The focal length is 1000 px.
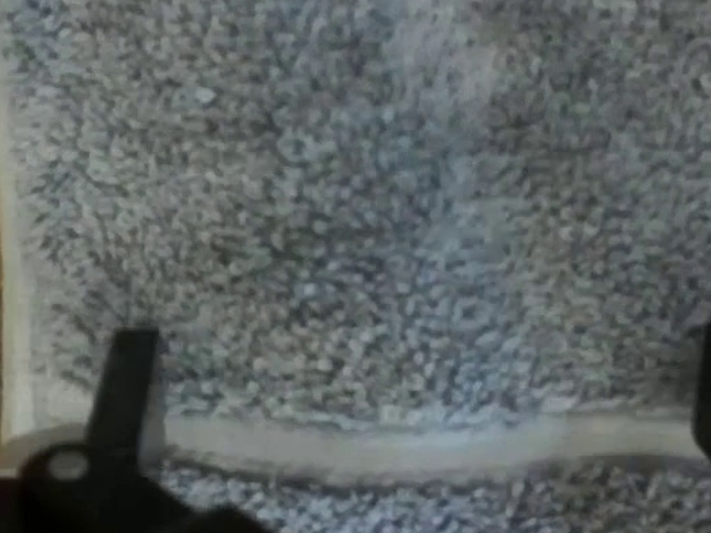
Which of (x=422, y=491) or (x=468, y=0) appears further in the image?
(x=422, y=491)

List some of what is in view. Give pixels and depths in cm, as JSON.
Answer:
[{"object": "towel", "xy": [483, 115], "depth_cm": 16.8}]

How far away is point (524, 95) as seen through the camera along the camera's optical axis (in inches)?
6.58

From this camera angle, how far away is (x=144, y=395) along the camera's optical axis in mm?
135

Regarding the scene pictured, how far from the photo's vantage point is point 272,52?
0.162m

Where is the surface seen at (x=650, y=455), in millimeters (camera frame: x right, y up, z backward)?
(53, -34, -185)

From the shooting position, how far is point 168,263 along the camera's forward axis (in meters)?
0.173

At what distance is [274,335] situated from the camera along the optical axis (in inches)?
6.97

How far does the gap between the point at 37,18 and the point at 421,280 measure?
0.079 meters

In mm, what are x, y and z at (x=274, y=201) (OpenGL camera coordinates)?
(-14, 11, -169)

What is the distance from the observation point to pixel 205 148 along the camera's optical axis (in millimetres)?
167

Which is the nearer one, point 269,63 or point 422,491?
point 269,63

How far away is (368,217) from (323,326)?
0.021 metres

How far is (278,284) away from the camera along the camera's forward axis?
0.572 feet

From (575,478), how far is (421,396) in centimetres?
3.2

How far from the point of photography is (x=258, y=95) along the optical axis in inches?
6.45

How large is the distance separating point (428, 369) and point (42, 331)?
2.78 inches
